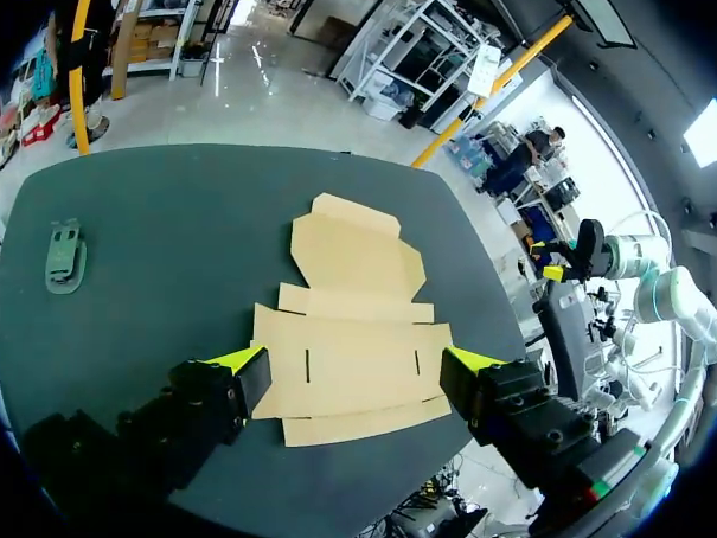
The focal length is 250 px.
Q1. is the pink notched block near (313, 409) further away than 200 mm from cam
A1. I can't answer that: there isn't a pink notched block in the photo.

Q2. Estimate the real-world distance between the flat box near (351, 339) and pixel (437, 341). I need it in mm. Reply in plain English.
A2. Roughly 183 mm in a straight line.

